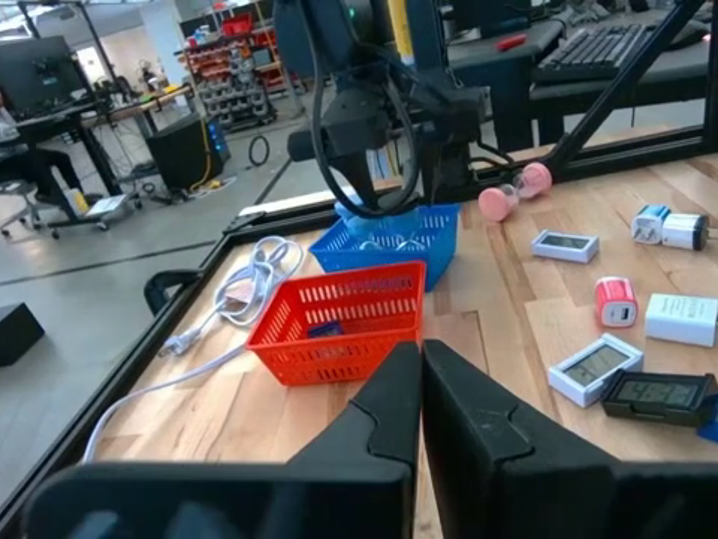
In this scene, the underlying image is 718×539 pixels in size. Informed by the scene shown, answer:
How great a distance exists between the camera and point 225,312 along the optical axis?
1.932 feet

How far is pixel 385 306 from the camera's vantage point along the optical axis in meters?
0.489

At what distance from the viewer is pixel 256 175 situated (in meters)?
4.381

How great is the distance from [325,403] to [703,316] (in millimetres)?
303

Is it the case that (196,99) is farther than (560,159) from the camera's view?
Yes

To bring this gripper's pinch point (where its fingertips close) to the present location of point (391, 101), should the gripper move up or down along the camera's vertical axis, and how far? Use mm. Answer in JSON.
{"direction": "up", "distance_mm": 160}

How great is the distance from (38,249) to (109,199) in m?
0.698

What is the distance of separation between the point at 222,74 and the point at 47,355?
335.4 cm

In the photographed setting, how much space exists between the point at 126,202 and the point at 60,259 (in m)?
0.791

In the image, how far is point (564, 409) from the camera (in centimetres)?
33.9

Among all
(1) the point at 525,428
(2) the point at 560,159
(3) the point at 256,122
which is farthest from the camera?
(3) the point at 256,122

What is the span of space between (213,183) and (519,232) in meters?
4.276

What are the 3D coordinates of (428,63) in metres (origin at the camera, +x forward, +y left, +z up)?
(0.635, -0.092, 0.270)

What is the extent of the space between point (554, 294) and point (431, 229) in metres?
0.152

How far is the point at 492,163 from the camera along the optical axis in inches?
29.13

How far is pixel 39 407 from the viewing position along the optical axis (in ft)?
6.868

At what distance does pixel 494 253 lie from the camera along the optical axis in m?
0.554

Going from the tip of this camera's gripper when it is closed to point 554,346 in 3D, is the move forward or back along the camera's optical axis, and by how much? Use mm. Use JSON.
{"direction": "forward", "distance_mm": 289}

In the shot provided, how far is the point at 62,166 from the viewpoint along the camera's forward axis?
160.82 inches

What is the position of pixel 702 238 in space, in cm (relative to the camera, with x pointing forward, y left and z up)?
(45.4, -33.3, 3.0)

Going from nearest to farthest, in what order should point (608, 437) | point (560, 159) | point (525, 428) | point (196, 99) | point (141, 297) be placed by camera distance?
point (525, 428)
point (608, 437)
point (560, 159)
point (141, 297)
point (196, 99)

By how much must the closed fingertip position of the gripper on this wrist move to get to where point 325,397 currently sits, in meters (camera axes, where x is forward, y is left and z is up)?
(0.309, 0.043, -0.090)

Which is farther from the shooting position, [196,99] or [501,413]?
[196,99]

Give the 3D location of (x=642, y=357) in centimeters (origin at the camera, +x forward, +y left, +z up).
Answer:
(34.4, -20.7, -6.4)

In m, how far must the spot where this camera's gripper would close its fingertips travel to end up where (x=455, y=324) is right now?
0.361

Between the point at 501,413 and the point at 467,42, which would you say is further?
the point at 467,42

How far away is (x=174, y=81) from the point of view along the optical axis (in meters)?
4.817
